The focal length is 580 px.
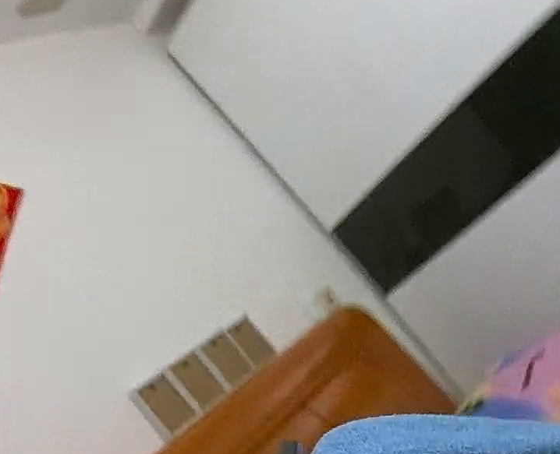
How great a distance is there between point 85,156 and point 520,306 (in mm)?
1354

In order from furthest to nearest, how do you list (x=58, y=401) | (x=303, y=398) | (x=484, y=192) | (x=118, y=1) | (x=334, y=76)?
(x=118, y=1)
(x=334, y=76)
(x=484, y=192)
(x=303, y=398)
(x=58, y=401)

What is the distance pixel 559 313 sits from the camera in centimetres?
152.5

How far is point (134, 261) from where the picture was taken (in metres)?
1.534

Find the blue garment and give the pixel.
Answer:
(487, 449)

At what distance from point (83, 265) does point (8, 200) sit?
0.914 ft

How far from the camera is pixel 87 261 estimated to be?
57.32 inches

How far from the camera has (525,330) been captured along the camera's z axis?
160.6 centimetres

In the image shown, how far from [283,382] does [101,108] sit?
3.542 feet

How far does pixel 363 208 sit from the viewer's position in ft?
6.090

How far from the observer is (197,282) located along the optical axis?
5.225 feet

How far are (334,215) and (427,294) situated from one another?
15.86 inches

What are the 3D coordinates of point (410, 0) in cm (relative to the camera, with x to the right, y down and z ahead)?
(35.5, -65.7, 155.1)

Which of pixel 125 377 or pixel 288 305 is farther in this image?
pixel 288 305

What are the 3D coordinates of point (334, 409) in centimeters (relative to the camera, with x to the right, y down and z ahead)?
(12.7, 42.8, 132.8)

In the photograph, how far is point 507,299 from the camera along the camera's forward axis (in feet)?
5.319

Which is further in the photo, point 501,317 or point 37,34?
point 37,34

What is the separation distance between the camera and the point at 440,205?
1.687 meters
